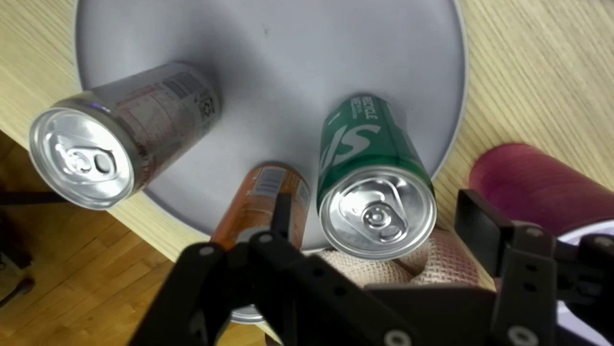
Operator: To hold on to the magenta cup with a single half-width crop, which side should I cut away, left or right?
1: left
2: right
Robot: 1: left
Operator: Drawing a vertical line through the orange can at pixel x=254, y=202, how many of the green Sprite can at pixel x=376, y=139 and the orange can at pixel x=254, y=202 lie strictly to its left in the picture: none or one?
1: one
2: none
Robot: 2: none
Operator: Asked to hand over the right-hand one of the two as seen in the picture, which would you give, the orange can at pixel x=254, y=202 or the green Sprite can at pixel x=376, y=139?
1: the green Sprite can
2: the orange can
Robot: 1: the green Sprite can
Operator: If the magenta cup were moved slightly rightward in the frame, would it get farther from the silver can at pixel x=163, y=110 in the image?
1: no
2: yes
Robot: 2: yes
